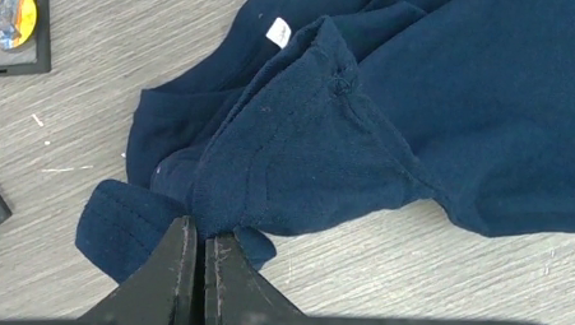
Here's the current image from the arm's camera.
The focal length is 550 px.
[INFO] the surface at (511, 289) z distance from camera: 36.0 cm.
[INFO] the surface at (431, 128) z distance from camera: 33.5 cm.
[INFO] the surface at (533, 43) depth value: 34.1 cm.
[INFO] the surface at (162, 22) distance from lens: 36.7 cm.
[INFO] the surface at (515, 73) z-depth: 34.1 cm.
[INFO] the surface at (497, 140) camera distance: 33.1 cm.
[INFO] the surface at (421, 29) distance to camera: 32.9 cm.
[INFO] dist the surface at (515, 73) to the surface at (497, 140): 4.3 cm.
